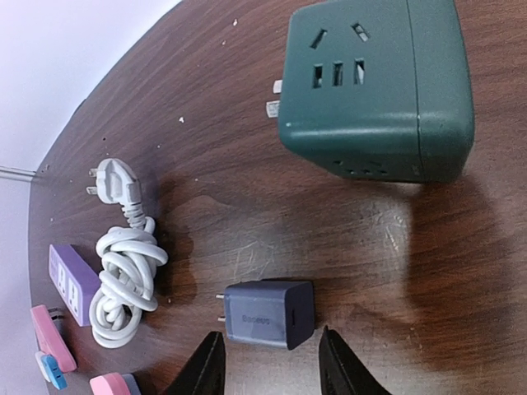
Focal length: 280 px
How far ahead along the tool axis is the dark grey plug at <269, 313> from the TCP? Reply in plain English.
Along the tool axis, the dark grey plug at <269, 313> sits beyond the tool tip by 17 mm.
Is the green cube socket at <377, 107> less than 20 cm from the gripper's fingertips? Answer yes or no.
Yes.
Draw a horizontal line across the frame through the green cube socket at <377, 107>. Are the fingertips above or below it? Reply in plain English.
In the frame, the fingertips are below the green cube socket at <377, 107>.
